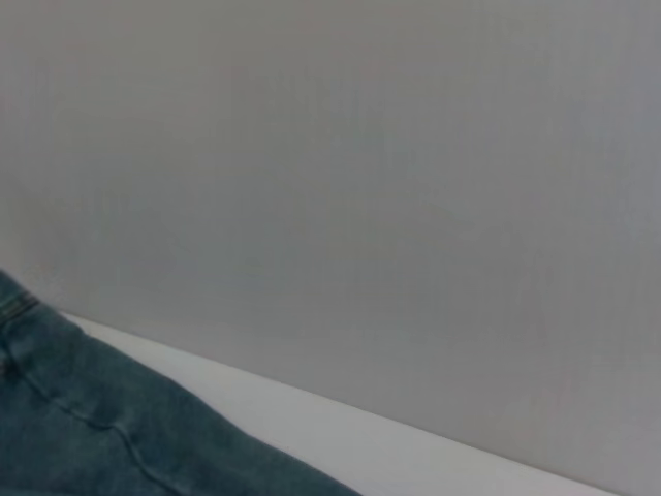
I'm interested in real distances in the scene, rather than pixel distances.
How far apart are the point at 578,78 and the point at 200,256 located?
250 mm

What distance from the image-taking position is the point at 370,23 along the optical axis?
0.292m

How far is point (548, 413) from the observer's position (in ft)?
1.077

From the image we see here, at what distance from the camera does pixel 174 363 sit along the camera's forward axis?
425 millimetres

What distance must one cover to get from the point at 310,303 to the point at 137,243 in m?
0.136

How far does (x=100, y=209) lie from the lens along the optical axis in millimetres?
434

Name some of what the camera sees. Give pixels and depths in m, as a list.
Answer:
- denim (83,424): 0.375 m

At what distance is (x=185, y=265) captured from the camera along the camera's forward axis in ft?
1.365

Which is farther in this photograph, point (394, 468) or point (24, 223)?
point (24, 223)

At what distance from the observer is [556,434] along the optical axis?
33.1 centimetres

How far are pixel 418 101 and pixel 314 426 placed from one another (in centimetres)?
19.4

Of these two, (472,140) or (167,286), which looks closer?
(472,140)

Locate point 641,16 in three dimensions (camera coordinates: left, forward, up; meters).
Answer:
(-0.116, 0.240, 0.089)

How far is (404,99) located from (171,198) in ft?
0.572

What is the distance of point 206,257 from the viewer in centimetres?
40.4

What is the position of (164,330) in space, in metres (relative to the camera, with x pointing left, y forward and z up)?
(0.123, 0.446, -0.057)

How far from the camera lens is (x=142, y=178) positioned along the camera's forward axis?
1.325ft
